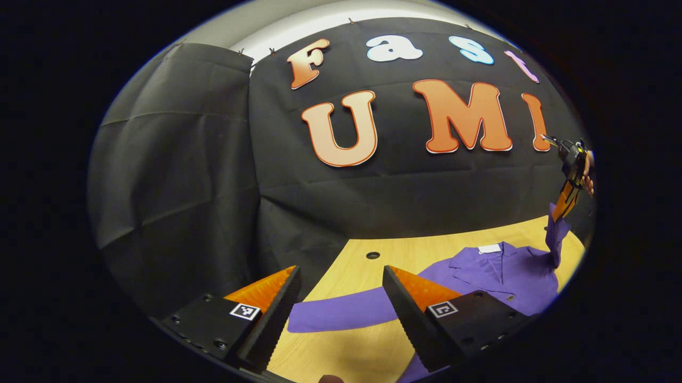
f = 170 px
A straight line from the surface at (294, 318) to the surface at (285, 159) would be 29.9 inches long.
The straight-line distance between the surface at (218, 127) and the surface at (283, 227) is 26.8 inches.
The real-world distance between the surface at (280, 196) and the surface at (348, 284) is approximately 23.5 inches.
The camera sees the surface at (283, 227) at a depth of 34.9 inches.
Along the camera's viewing axis, the surface at (294, 318) is 12.7 inches out.
